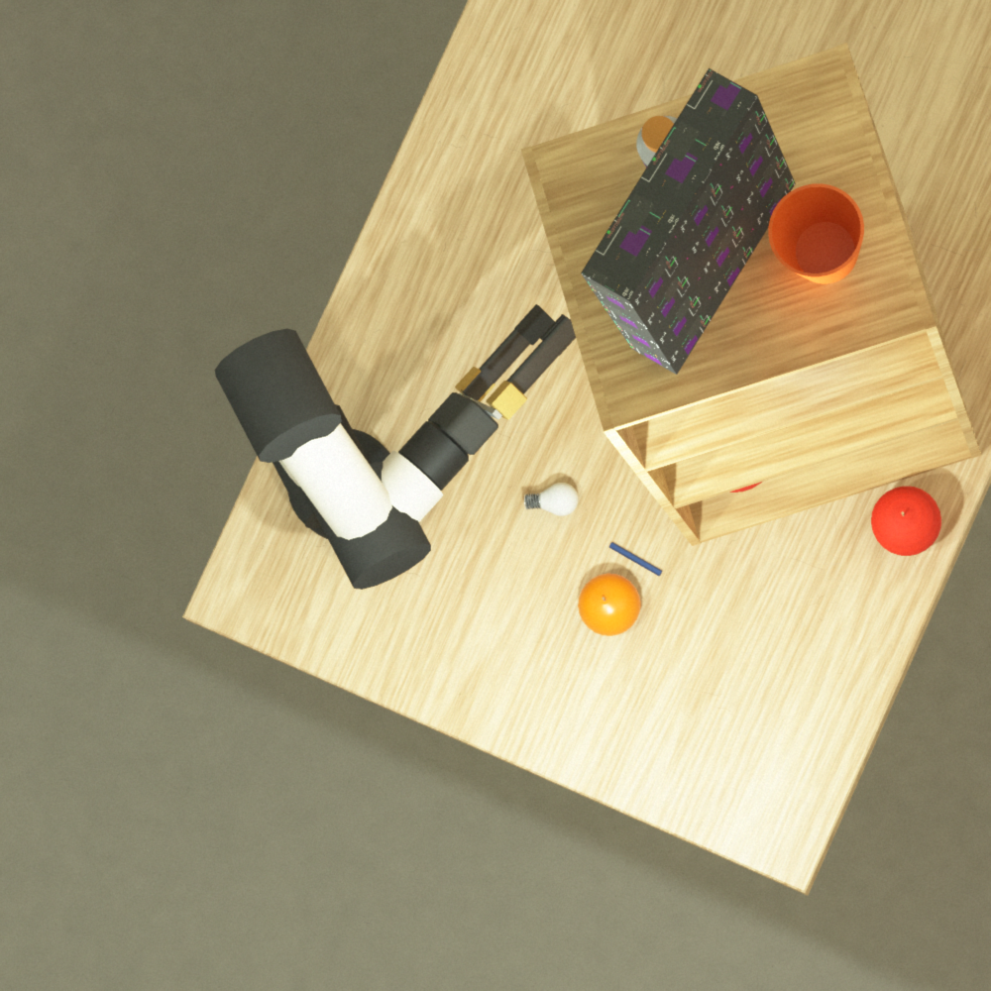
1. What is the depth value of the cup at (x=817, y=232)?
3.67 m
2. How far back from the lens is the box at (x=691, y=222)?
3.44 m
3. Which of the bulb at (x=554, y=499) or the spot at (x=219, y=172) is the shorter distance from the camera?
The bulb at (x=554, y=499)
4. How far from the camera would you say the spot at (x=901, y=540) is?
4.13 m
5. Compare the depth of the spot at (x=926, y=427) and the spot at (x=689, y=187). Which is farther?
The spot at (x=926, y=427)
